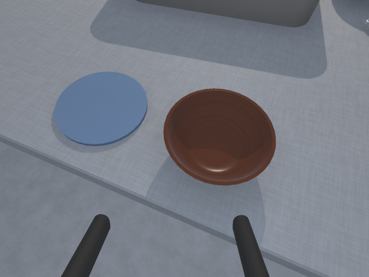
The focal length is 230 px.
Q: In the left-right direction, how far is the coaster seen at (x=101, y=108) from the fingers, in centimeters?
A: Left by 7.9 centimeters
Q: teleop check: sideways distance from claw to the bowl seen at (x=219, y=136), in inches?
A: Right by 1.6 inches
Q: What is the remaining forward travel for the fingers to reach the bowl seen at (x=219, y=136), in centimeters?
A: ~9.5 centimeters
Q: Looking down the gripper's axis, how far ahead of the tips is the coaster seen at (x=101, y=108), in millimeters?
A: ~115 millimeters
